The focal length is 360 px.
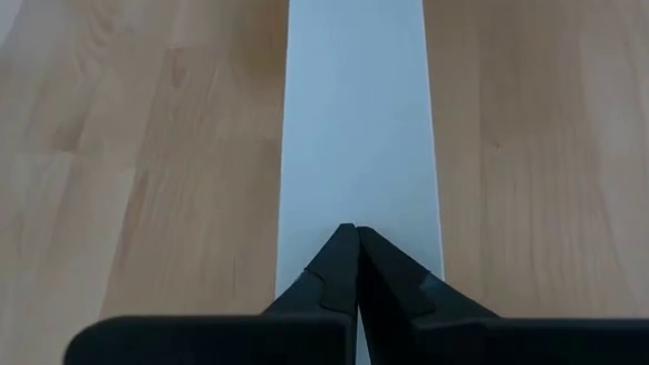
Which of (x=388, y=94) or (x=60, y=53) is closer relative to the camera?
(x=388, y=94)

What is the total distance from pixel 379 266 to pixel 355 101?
0.062m

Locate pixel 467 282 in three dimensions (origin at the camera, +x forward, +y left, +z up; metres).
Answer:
(0.155, -0.061, -0.043)

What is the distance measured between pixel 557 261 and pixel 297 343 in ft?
0.503

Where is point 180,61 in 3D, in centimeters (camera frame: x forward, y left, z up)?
(22.0, 8.8, 7.3)

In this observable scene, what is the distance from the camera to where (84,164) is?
8.30 inches

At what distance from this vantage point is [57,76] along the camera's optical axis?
0.754 feet

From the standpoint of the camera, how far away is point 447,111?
0.179 m

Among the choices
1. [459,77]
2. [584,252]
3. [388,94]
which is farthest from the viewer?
[459,77]

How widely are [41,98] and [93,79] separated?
0.036 metres

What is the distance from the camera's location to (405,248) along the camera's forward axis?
10.7cm

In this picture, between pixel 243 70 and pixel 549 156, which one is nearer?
pixel 549 156

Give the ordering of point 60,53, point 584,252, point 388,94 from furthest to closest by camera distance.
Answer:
point 60,53, point 584,252, point 388,94

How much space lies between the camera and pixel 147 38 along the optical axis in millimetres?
228

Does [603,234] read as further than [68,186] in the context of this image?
No

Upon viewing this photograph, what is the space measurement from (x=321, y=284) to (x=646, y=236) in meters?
0.154

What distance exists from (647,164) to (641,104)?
0.095ft

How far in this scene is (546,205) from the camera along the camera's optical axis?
158 millimetres

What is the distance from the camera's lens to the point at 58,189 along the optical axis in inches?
8.22

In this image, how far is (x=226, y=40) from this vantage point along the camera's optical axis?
0.714ft

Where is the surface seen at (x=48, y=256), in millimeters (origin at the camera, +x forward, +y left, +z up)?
(199, 153, -41)

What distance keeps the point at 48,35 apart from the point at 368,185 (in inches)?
10.02

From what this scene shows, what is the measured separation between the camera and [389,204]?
111mm
